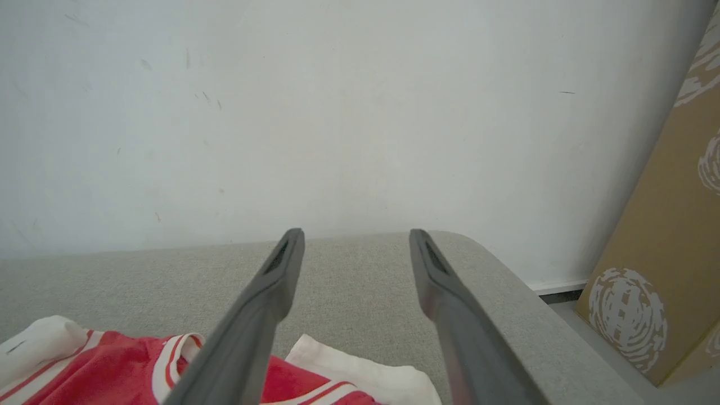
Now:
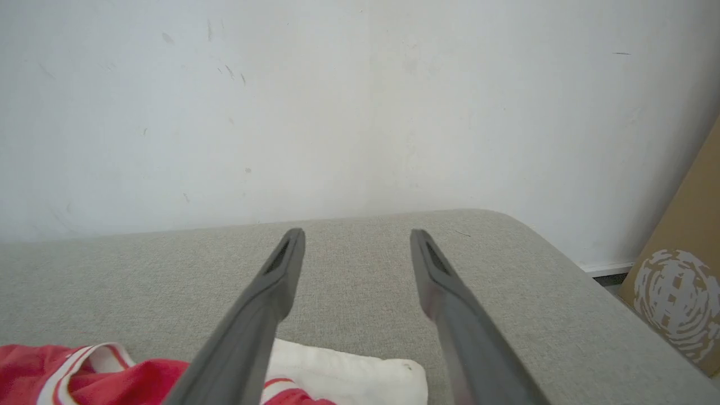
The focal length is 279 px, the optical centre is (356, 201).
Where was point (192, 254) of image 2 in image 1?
[161, 275]
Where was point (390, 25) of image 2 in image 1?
[360, 61]
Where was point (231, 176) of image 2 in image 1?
[204, 196]
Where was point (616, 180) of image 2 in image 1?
[567, 204]
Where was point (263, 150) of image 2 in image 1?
[237, 172]
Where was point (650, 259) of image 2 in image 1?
[602, 276]
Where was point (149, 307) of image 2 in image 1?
[116, 328]
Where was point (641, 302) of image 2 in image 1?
[595, 317]
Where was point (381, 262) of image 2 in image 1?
[345, 283]
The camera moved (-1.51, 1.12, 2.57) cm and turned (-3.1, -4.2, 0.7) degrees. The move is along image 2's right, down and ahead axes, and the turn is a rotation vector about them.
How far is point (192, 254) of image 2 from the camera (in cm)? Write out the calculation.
Same point in image 1: (161, 275)
Lens distortion: small
Corrected for the turn = (161, 275) rotated by (3.1, 4.2, -0.7) degrees = (193, 258)
Shift in y = 258 - 254 = 4 px, too small to triangulate
Depth ~ 33.8 cm
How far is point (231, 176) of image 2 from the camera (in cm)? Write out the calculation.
Same point in image 1: (204, 196)
Lens distortion: small
Corrected for the turn = (204, 196) rotated by (3.1, 4.2, -0.7) degrees = (229, 183)
Shift in y = 183 - 176 = 7 px, too small to triangulate
Depth ~ 50.6 cm
